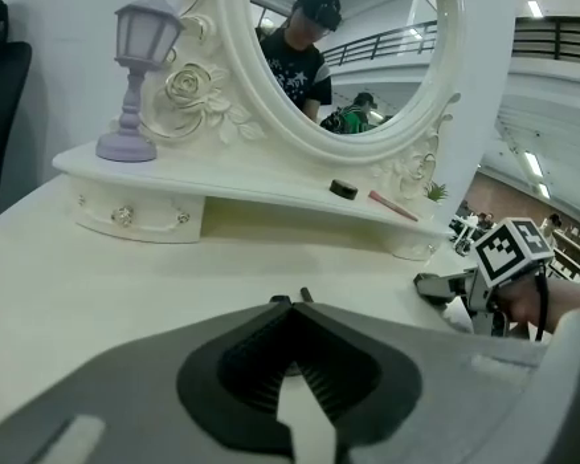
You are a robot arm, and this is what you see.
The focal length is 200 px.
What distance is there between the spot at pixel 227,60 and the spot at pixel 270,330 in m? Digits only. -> 0.323
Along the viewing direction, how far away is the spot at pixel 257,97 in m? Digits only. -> 0.251
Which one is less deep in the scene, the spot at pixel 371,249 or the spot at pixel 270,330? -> spot at pixel 270,330
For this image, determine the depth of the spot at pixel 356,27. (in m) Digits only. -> 3.085
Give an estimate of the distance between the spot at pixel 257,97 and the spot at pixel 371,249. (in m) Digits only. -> 0.356
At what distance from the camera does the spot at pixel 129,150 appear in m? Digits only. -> 0.171
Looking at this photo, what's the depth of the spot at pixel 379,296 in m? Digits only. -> 0.281
